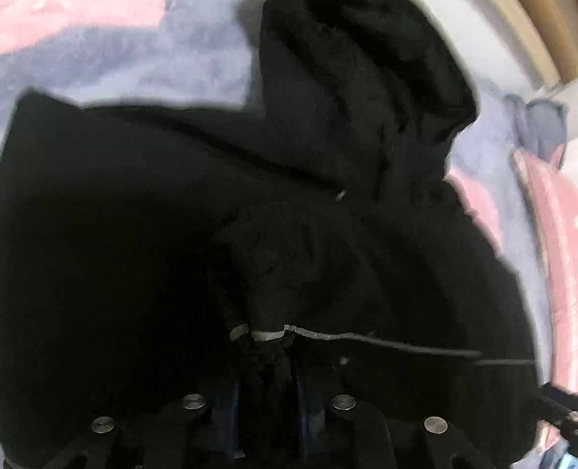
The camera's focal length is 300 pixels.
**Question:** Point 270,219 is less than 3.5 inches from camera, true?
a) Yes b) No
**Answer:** b)

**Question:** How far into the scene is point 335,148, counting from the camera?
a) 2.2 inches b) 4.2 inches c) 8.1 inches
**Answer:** c)

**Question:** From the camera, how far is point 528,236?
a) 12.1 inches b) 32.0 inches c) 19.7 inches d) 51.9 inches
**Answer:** c)

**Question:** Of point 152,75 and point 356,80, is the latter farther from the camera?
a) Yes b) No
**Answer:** a)

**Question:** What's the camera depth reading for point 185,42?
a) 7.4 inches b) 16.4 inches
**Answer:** a)

